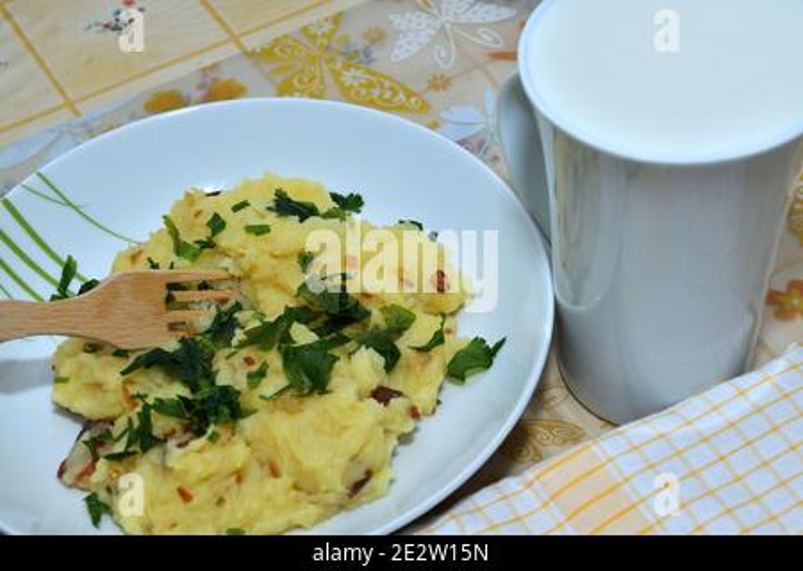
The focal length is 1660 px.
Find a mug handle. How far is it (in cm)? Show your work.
Pixel: (523, 150)
Edges: (507, 81), (546, 239)
Apparent size = sqrt((546 - 507)^2 + (239 - 81)^2) = 163 px
Actual size ≈ 5.9 cm
Distance = focal length * actual size / apparent size = 1660 * 5.9 / 163 = 60.1 cm
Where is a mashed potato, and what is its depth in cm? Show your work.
Pixel: (247, 382)
Edges: (90, 496), (443, 254)
Apparent size = sqrt((443 - 90)^2 + (496 - 254)^2) = 428 px
Actual size ≈ 14.6 cm
Distance = focal length * actual size / apparent size = 1660 * 14.6 / 428 = 56.6 cm
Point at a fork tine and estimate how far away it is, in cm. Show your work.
Pixel: (193, 275)
Edges: (163, 275), (229, 275)
Apparent size = 229 - 163 = 66 px
Actual size ≈ 2.4 cm
Distance = focal length * actual size / apparent size = 1660 * 2.4 / 66 = 60.4 cm
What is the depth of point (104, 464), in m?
0.557
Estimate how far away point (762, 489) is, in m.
0.538
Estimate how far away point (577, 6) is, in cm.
53.8
